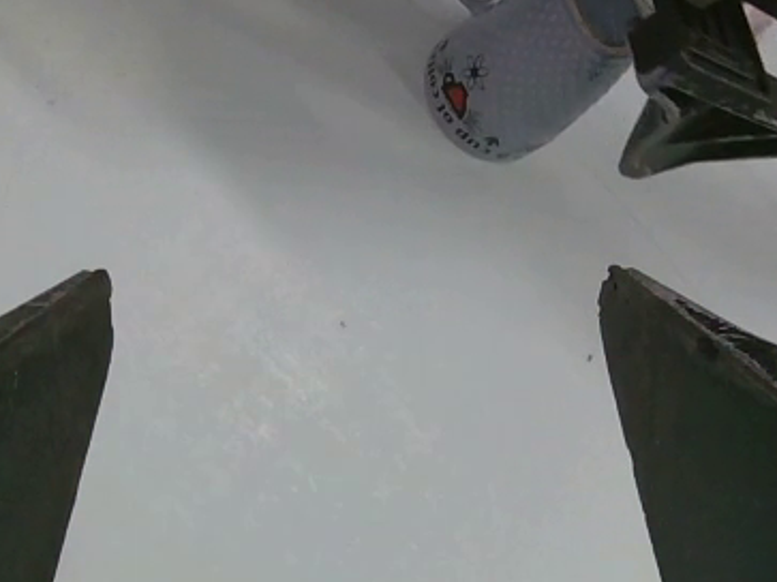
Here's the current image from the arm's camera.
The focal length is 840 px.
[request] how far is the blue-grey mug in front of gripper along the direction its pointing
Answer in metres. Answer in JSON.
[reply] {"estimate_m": 0.18}
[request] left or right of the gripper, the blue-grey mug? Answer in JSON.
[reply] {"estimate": "right"}
